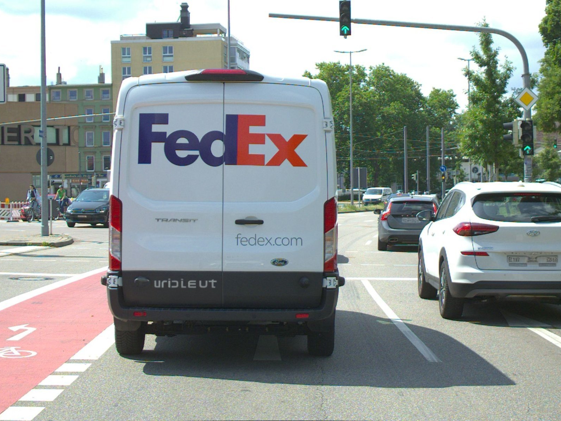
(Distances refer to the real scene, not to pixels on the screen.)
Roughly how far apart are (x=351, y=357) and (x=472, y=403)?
2.47 meters

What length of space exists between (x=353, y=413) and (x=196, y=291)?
6.44 ft

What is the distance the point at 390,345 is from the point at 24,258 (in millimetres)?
15873

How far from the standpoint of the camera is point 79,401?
8.67 m

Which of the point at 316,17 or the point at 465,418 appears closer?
the point at 465,418

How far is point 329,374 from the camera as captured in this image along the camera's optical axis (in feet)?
33.3

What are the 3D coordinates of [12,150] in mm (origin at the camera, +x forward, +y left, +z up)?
(79035, 17642, 3910)

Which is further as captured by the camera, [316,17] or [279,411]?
[316,17]

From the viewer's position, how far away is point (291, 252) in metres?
9.79

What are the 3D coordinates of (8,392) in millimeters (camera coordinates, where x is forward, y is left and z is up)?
(9063, 2056, -1361)

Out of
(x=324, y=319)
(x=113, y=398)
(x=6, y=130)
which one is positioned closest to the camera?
(x=113, y=398)

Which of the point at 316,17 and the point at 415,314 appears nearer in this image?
the point at 415,314

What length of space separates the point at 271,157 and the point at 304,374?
6.01ft

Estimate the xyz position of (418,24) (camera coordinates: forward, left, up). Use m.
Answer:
(27.96, -3.21, 4.29)

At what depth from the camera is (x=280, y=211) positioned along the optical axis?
9.84 meters

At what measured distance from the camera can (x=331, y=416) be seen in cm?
823

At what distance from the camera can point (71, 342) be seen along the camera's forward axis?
11.9 metres

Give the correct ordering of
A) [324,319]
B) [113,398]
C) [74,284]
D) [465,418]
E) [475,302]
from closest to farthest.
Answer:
[465,418], [113,398], [324,319], [475,302], [74,284]

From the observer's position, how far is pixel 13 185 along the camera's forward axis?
79.2m

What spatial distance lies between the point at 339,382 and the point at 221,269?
4.32 ft

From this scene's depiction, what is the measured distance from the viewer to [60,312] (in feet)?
48.8

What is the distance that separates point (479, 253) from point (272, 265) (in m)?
4.29

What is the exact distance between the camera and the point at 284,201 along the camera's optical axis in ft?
32.3
